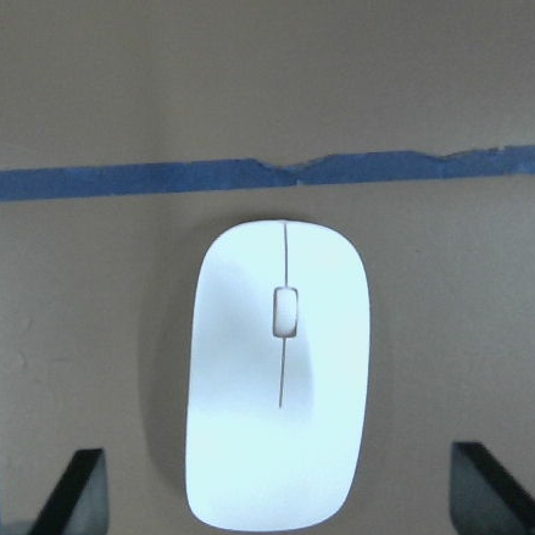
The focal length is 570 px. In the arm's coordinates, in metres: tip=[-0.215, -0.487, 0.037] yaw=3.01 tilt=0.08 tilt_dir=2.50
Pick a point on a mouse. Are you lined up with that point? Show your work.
Mouse: pixel (279, 406)
Going straight down, the gripper lands at: (259, 403)
Gap right in the picture ≈ 0.007 m
Gap up in the picture ≈ -0.001 m
Picture right, in the arm's axes = (cos(yaw), sin(yaw)) = (cos(3.01), sin(3.01)) = (-0.991, 0.131)
Picture up, in the arm's axes = (-sin(yaw), cos(yaw)) = (-0.131, -0.991)
Move = gap right · picture right + gap up · picture up = 0.007 · (-0.991, 0.131) + (-0.001) · (-0.131, -0.991) = (-0.007, 0.002) m
Goal = tip + move = (-0.215, -0.487) + (-0.007, 0.002) = (-0.222, -0.485) m
Distance to move = √((-0.007)² + 0.002²) = 0.007 m
Lined up (within 0.02 m)? 0.007 < 0.02, so yes
